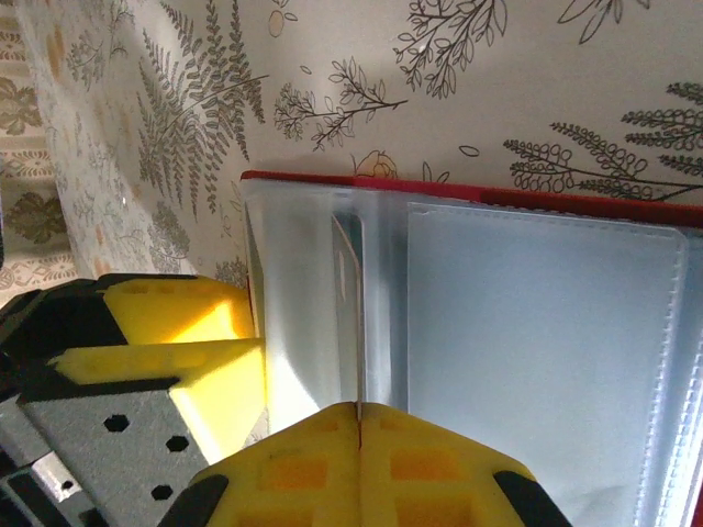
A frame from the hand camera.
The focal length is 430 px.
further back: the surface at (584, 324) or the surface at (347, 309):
The surface at (347, 309)
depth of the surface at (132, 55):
23.7 cm
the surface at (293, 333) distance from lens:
15.7 cm
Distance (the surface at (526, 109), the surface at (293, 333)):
10.7 cm
